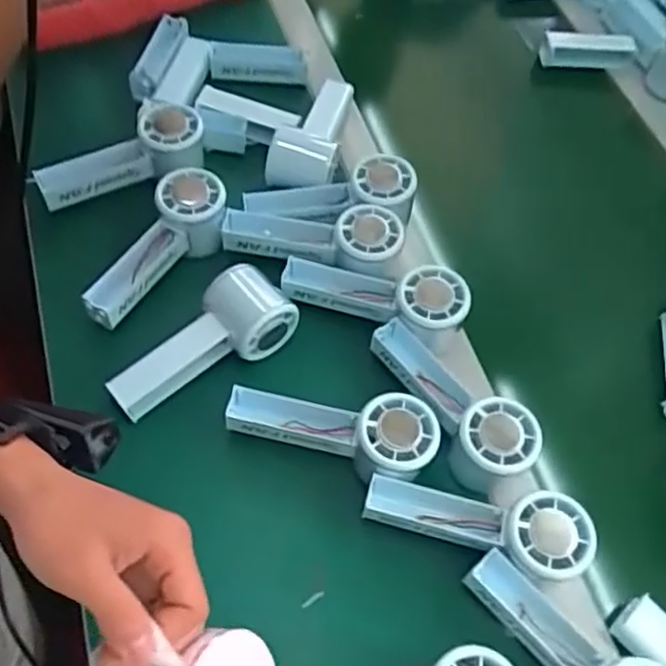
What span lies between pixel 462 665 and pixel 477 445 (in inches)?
5.64

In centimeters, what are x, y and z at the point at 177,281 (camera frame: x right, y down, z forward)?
(-13.8, -4.6, 62.2)

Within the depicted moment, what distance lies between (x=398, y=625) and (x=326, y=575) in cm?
7.1

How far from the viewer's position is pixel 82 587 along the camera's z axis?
12.53 inches

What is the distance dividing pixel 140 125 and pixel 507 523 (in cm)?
45.2

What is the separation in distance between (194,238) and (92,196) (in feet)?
0.350

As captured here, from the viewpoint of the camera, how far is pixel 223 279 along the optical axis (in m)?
0.557

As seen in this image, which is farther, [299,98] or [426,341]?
[299,98]

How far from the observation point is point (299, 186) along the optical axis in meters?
0.631

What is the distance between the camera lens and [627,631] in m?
0.474

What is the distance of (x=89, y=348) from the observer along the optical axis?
0.664 metres

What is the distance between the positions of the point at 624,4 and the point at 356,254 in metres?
0.542

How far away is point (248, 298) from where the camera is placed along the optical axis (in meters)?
0.545

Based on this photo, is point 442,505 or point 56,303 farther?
point 56,303

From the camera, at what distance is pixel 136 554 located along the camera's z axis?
0.338 m

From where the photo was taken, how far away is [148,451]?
0.595 meters

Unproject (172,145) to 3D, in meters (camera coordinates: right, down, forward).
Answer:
(-0.140, -0.164, 0.612)

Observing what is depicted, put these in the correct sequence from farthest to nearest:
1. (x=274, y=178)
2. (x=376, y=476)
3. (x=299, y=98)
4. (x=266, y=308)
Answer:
(x=299, y=98) > (x=274, y=178) > (x=266, y=308) > (x=376, y=476)

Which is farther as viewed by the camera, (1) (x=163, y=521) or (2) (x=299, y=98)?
(2) (x=299, y=98)

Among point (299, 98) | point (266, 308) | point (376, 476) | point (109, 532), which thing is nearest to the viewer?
point (109, 532)

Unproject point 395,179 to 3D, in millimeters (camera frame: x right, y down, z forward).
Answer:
(54, -133, 605)

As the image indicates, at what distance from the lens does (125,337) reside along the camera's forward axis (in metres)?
0.653

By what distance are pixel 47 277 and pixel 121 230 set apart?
0.271 ft
